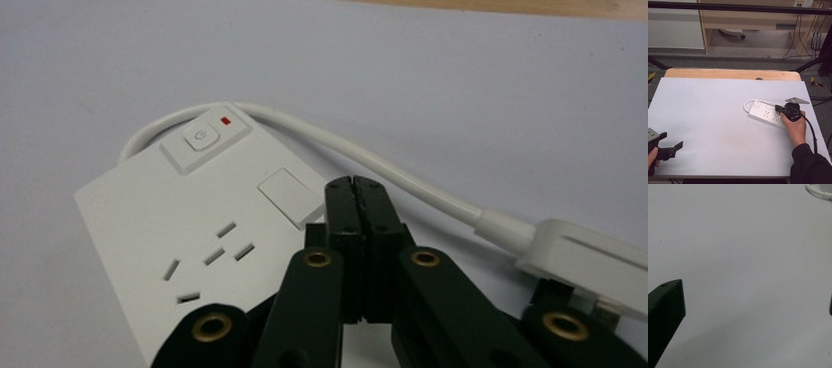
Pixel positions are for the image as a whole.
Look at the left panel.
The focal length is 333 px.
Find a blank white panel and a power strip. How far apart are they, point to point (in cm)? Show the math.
Blank white panel: pixel (291, 197), depth ≈ 12.8 cm
Power strip: pixel (184, 230), depth ≈ 12.6 cm
Gap across the image ≈ 4.3 cm
Depth gap = 12.8 - 12.6 = 0.2 cm
Distance = √(gap across the image² + depth gap²) = √(4.3² + 0.2²) = 4.3 cm
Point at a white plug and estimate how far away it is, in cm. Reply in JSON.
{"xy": [589, 257], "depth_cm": 9.1}
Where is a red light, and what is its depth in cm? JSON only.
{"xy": [226, 120], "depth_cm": 16.0}
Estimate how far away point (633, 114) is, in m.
0.163
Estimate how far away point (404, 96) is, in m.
0.195
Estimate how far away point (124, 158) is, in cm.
18.1
